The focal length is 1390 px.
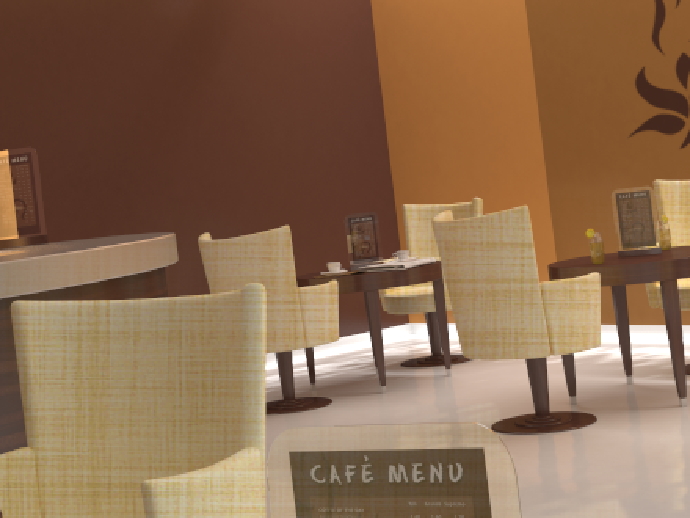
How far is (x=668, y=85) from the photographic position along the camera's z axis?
8.50 metres

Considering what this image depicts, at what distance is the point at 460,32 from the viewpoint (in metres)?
9.76

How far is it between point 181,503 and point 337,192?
7.50 m

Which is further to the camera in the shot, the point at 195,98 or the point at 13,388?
the point at 195,98

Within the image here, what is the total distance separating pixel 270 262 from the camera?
741cm

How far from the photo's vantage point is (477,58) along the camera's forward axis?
31.7 ft

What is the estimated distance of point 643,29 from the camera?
8587mm

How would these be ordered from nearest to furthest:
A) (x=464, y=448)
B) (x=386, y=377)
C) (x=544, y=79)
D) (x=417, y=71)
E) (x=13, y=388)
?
(x=464, y=448) → (x=13, y=388) → (x=386, y=377) → (x=544, y=79) → (x=417, y=71)

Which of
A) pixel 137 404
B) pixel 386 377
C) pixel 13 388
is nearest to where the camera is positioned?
pixel 137 404

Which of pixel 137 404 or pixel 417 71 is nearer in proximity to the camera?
pixel 137 404

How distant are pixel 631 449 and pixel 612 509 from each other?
95cm

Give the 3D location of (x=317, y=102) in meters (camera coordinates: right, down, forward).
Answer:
(-0.20, -1.13, 10.05)

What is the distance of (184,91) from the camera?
9.25 metres

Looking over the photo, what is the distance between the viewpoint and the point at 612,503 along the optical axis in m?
4.92

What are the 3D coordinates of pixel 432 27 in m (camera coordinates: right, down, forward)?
(0.62, -1.66, 9.97)

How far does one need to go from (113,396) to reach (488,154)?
6.67 meters

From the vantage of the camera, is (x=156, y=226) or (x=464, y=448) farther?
(x=156, y=226)

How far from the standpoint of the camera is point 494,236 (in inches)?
240

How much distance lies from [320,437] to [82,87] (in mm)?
7785

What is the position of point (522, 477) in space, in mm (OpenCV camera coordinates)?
(679, 836, 5446)

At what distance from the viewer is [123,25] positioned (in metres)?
8.89

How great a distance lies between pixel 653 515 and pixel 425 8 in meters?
5.93

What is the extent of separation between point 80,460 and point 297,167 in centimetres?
672
